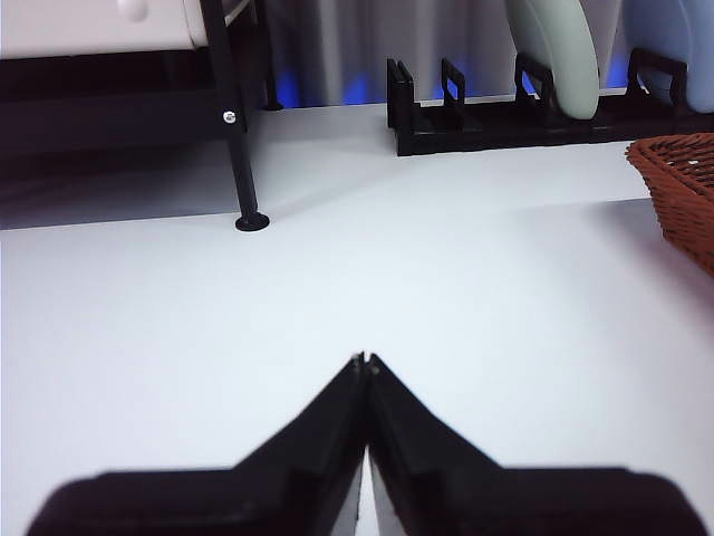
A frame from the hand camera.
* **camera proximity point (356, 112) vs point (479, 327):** point (479, 327)
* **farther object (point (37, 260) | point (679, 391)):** point (37, 260)
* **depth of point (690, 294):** 32.8 cm
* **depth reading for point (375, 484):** 10.8 cm
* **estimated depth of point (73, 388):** 28.1 cm
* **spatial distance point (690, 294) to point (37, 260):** 47.0 cm
